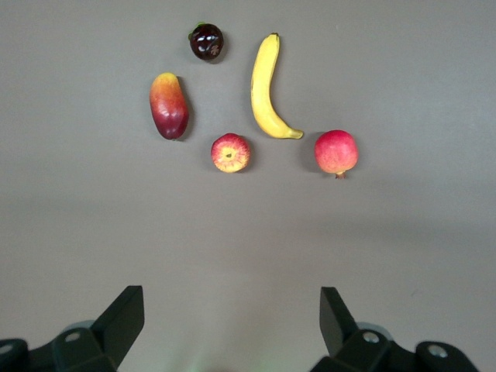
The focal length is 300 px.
Operator: In the end effector frame, what up/down move lines me up with the apple near x=229, y=153? Use m. Answer in a sentence.
Robot: Seen from the wrist camera, the apple near x=229, y=153 sits off the gripper axis vertically, at 0.094 m up.
Operator: What move in the gripper's own frame would carry the fingertips to the banana? Use m. Answer in a sentence.
Robot: Reaching the banana means the fingers travel 0.041 m to the right, 0.154 m up and 0.393 m forward.
Operator: Is the apple near x=229, y=153 left or right of the gripper, and by how much? Use m. Answer in a sentence.
Robot: Relative to the jaws, the side-to-side position of the apple near x=229, y=153 is 0.027 m to the left.
Operator: What's the remaining forward stroke to the apple near x=229, y=153? Use m. Answer in a sentence.
Robot: Ignoring sideways offset, the apple near x=229, y=153 is ahead of the fingertips along the gripper's pointing direction by 0.382 m.
